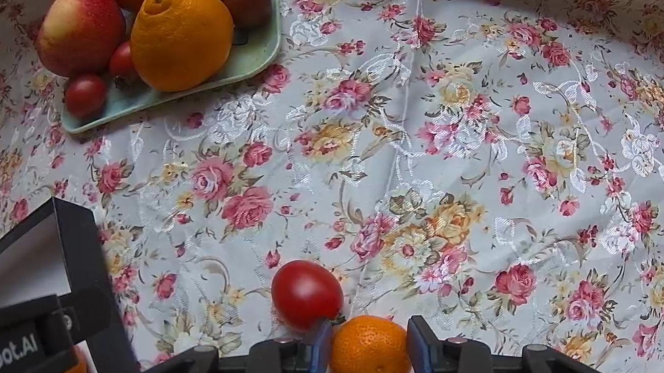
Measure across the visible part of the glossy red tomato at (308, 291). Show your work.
Real span ≈ 3.3 cm
Edges: (281, 320), (329, 271)
Span in pixels = √((329 − 281)² + (320 − 271)²) = 69 px
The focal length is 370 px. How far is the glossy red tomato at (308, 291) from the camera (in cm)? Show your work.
Depth = focal length × real span / span in pixels = 370 × 3.3 / 69 = 17.7 cm
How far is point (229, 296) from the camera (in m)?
0.184
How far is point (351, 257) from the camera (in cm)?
19.0
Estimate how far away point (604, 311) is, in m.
0.189
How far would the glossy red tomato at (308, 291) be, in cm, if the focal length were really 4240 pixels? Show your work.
Depth = focal length × real span / span in pixels = 4240 × 3.3 / 69 = 202.8 cm
